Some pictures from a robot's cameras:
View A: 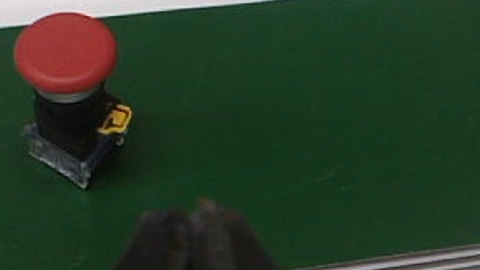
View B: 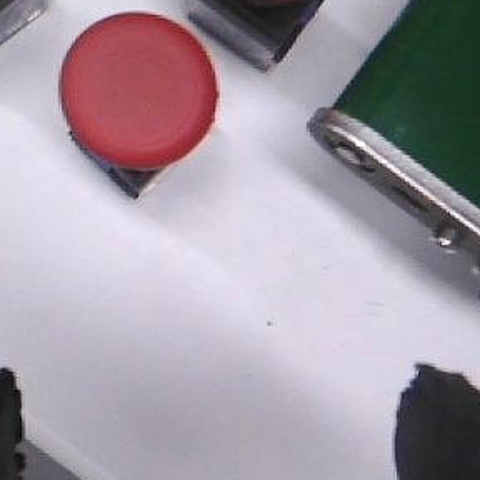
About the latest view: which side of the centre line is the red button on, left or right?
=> left
